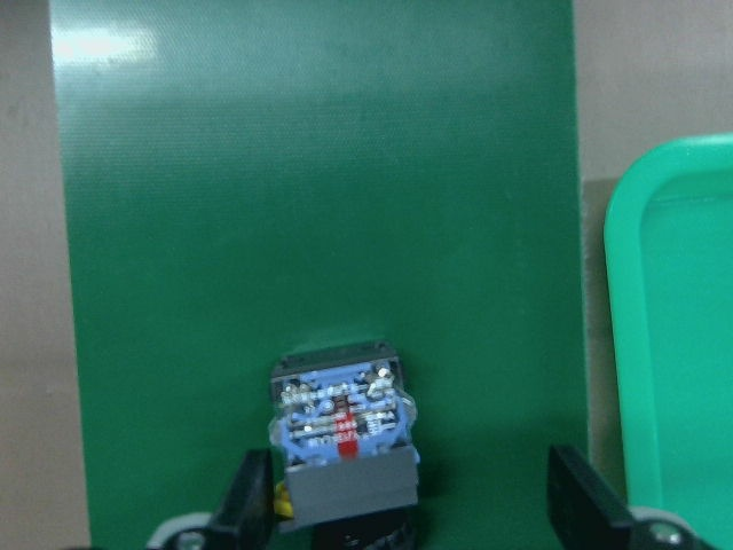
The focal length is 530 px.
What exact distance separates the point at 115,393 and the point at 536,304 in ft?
0.40

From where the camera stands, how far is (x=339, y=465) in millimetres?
136

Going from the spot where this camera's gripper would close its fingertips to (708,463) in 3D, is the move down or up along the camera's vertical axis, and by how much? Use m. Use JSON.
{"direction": "down", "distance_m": 0.026}

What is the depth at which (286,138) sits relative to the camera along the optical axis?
147mm

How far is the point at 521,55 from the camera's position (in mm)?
151

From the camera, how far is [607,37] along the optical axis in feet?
0.74

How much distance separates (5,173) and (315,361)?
0.16m

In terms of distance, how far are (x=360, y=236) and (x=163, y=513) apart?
0.315 feet

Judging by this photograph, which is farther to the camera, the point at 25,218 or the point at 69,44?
the point at 25,218

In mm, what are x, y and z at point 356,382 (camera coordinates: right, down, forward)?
(-4, 30, 143)

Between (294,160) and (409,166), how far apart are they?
0.03 metres

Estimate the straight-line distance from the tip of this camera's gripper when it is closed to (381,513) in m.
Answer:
0.02

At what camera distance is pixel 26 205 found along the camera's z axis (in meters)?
0.21

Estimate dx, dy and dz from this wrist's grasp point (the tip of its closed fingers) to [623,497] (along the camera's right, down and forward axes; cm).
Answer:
(9.9, 4.0, 7.2)

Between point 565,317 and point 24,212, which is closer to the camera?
point 565,317

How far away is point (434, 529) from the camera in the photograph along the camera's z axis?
0.511ft

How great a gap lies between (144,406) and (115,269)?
0.127 feet

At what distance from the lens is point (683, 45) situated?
0.23 meters

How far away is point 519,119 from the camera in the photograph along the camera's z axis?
0.15m

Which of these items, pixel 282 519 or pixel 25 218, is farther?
pixel 25 218

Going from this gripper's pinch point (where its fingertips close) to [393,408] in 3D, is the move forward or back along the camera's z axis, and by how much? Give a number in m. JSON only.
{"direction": "back", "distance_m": 0.020}

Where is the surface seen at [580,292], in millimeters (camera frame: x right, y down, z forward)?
(61, 6, 156)

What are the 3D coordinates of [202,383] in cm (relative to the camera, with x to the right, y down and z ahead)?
(-4.8, 3.1, 14.8)

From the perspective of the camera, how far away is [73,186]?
0.14 meters

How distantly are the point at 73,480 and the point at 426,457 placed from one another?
156mm
